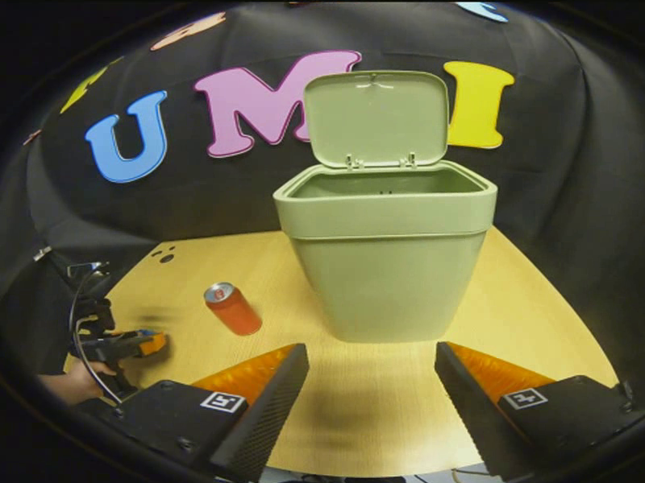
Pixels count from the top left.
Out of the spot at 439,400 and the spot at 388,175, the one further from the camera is the spot at 388,175.
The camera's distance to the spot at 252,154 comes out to 57 centimeters.
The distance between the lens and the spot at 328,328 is 42 centimeters.
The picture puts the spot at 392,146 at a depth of 36 centimeters.
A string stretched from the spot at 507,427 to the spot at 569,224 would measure 94 centimeters.
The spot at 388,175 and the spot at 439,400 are 39 centimeters apart.
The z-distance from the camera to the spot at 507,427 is 4 centimeters.
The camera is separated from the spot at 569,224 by 56 centimeters.
